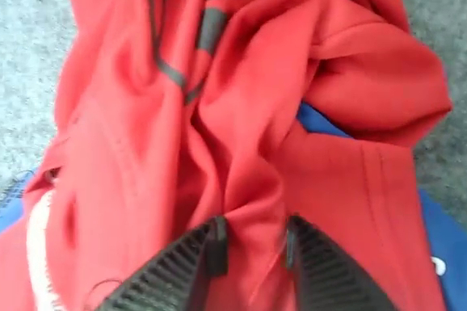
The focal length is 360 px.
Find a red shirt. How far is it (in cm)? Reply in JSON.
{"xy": [353, 75], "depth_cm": 13.8}
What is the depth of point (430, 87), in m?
0.139
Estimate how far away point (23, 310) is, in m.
0.118
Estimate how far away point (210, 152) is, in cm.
12.0
